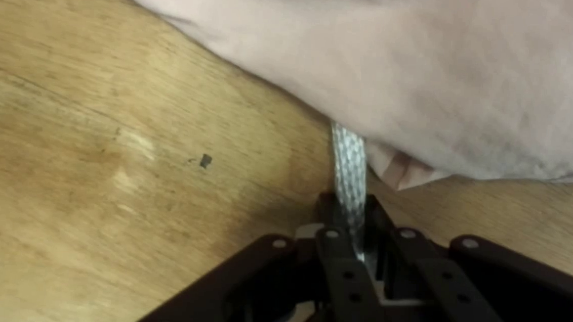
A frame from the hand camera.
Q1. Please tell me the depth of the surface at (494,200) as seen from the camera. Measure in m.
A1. Its depth is about 0.173 m.

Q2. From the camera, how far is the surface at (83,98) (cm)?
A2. It's roughly 15.9 cm from the lens.

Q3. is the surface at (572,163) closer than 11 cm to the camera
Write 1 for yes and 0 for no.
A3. 0

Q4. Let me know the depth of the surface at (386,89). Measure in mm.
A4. Roughly 142 mm.

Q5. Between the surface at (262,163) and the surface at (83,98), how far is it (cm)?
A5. Roughly 8.2 cm.

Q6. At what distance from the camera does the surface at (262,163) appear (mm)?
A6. It's roughly 167 mm from the lens.

